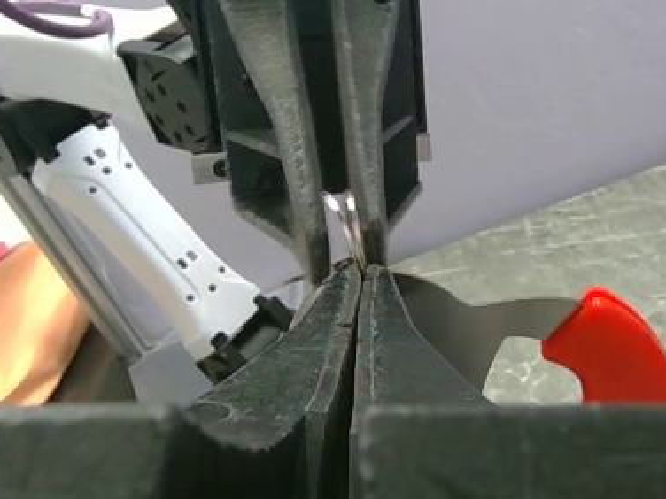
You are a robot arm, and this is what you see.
camera depth of the point at (518, 349) (cm) ... 63.0
camera depth of the point at (610, 27) (cm) ... 73.5
camera depth of the point at (142, 326) (cm) ... 90.7
camera depth of the point at (25, 319) (cm) ... 95.1
camera depth of the point at (571, 36) (cm) ... 74.0
camera depth of the point at (57, 324) (cm) ... 95.2
the point at (190, 147) distance to camera (cm) ... 35.5
Euclidean distance the point at (571, 36) to the point at (190, 147) (cm) ... 54.3
